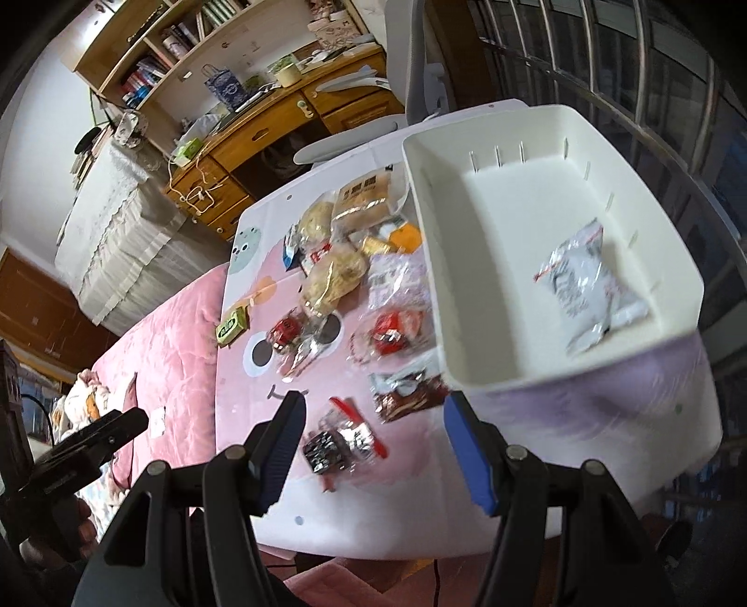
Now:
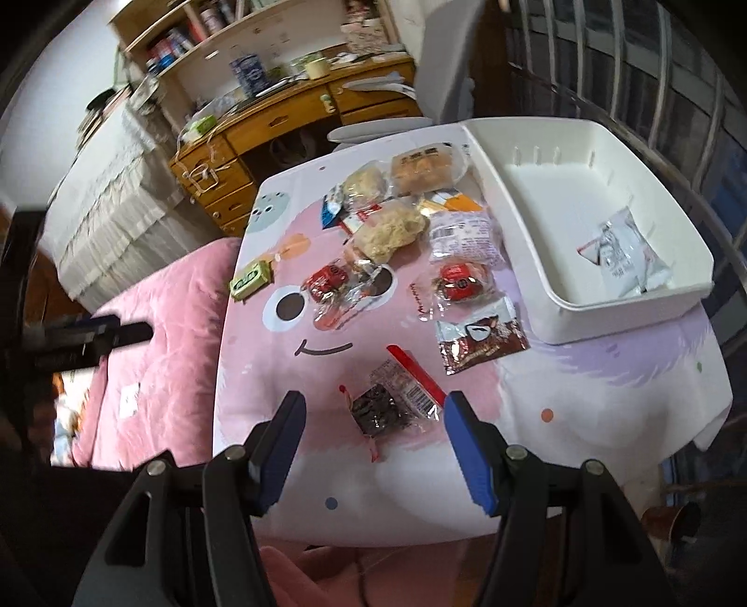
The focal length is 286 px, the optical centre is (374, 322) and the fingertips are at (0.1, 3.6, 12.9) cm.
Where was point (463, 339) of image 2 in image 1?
[392, 395]
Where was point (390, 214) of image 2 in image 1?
[330, 263]
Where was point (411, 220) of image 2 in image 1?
[350, 268]
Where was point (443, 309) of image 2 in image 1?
[380, 359]
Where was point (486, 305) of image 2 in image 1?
[419, 356]
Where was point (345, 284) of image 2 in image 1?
[298, 336]
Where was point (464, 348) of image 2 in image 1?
[393, 402]
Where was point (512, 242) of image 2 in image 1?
[433, 294]
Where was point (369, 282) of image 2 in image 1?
[318, 333]
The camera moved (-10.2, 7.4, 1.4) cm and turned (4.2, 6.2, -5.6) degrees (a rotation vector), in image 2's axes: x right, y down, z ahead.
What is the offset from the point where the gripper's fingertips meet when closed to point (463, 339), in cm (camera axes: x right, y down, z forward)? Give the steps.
Match in image 1: (392, 395)
Lens distortion: small
Corrected for the turn = (392, 395) rotated by (-4.2, -6.2, 5.6) degrees = (353, 418)
Disparity in x = 353 − 463 = -110 px
Pixels from centre = 353 − 374 = -21 px
Depth = (focal length × move right − pixels from centre × move ahead) / disparity = (286 × (-10.2) − (-21) × 1.4) / (-110) = (-2917.2 − (-29.4)) / (-110) = -2887.8 / (-110) = 26.3 cm
Right of the camera ≈ 8.5 cm
Down from the camera ≈ 1.7 cm
From the fingertips = (right, down, depth) − fingertips = (8.5, 1.7, 26.3) − (0.1, 3.6, 12.9) = (8.4, -1.9, 13.4) cm
Would the fingertips close on that exact spot? no
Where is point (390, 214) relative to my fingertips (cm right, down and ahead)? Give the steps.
Match in image 1: (330, 263)
Lens distortion: small
Corrected for the turn = (330, 263) rotated by (-4.2, -6.2, 5.6) degrees = (304, 278)
Disparity in x = 304 − 390 = -86 px
Pixels from centre = 304 − 374 = -70 px
Depth = (focal length × move right − pixels from centre × move ahead) / disparity = (286 × (-10.2) − (-70) × 1.4) / (-86) = (-2917.2 − (-98)) / (-86) = -2819.2 / (-86) = 32.8 cm
Right of the camera ≈ 1.9 cm
Down from the camera ≈ -13.0 cm
From the fingertips = (right, down, depth) − fingertips = (1.9, -13.0, 32.8) − (0.1, 3.6, 12.9) = (1.8, -16.6, 19.9) cm
Would the fingertips close on that exact spot? no
